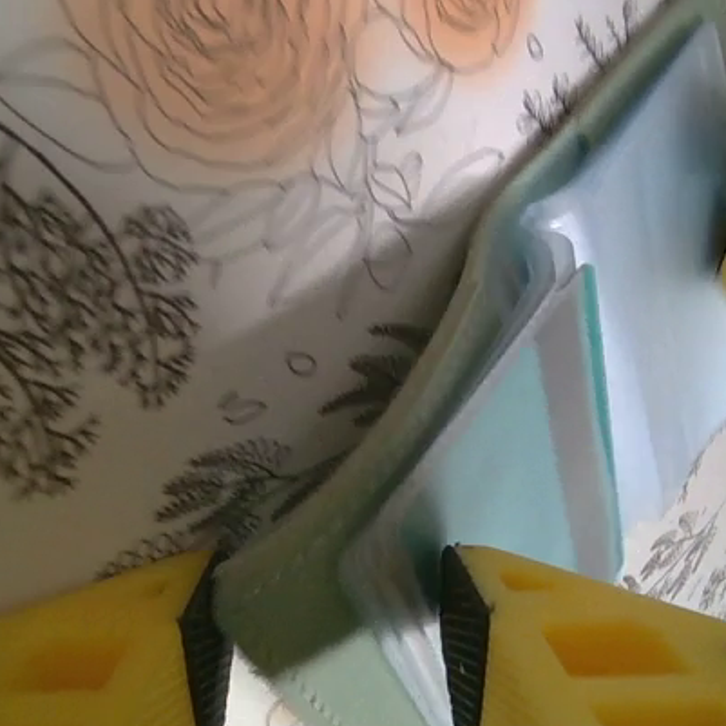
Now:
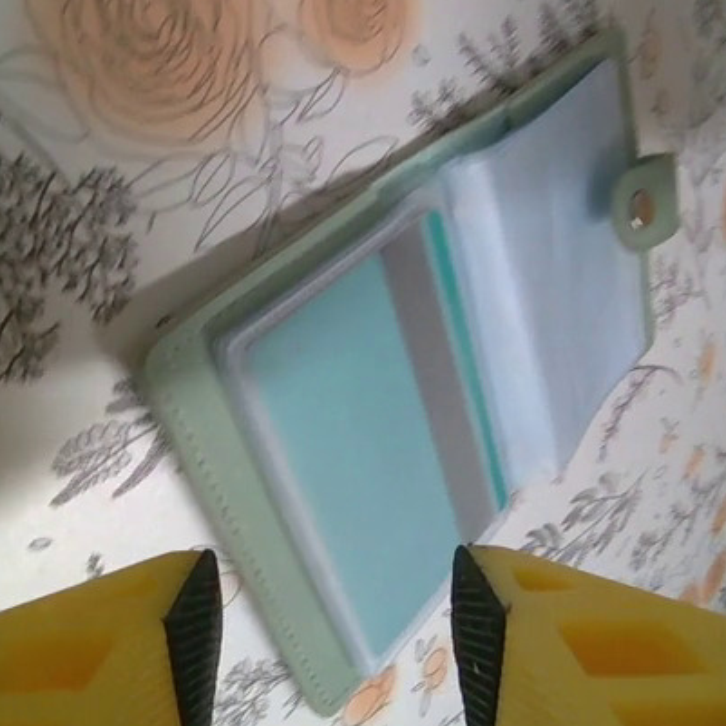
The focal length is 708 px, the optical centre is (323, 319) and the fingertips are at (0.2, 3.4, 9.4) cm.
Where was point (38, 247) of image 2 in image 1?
[68, 318]
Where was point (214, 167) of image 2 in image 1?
[294, 198]
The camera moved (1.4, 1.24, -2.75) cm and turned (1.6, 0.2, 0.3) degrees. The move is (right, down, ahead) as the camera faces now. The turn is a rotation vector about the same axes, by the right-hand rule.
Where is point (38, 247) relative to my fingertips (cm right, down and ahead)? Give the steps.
Match in image 1: (68, 318)
Lens distortion: small
Without the rotation = (68, 318) rotated by (-1.6, -0.2, -0.3) degrees = (65, 339)
Disparity in y = 339 - 247 = 92 px
Pixels from centre = 339 - 319 = 20 px
Depth = (focal length * move down - pixels from centre * move ahead) / disparity = (708 * 1.24 - 20 * (-2.75)) / 92 = (877.92 - (-55)) / 92 = 932.92 / 92 = 10.1 cm
Right of the camera = (x - centre x) * depth / focal length = (38 - 323) * 10.1 / 708 = -4.1 cm
Down from the camera = (y - centre y) * depth / focal length = (247 - 319) * 10.1 / 708 = -1.0 cm
From the fingertips = (right, down, depth) - fingertips = (-4.1, -1.0, 10.1) - (0.2, 3.4, 9.4) = (-4.3, -4.4, 0.7) cm
If I closed now, would that point be between the fingertips? no
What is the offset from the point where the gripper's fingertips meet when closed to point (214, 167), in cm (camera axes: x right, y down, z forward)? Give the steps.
Match in image 1: (294, 198)
Lens distortion: small
Without the rotation = (294, 198) rotated by (-1.6, -0.2, -0.3) degrees = (291, 218)
Disparity in x = 291 - 214 = 77 px
Pixels from centre = 291 - 323 = -32 px
Depth = (focal length * move right - pixels from centre * move ahead) / disparity = (708 * 1.4 - (-32) * (-2.75)) / 77 = (991.2 - 88) / 77 = 903.2 / 77 = 11.7 cm
Right of the camera = (x - centre x) * depth / focal length = (214 - 323) * 11.7 / 708 = -1.8 cm
Down from the camera = (y - centre y) * depth / focal length = (167 - 319) * 11.7 / 708 = -2.5 cm
From the fingertips = (right, down, depth) - fingertips = (-1.8, -2.5, 11.7) - (0.2, 3.4, 9.4) = (-2.0, -5.9, 2.3) cm
If I closed now, would that point be between the fingertips? no
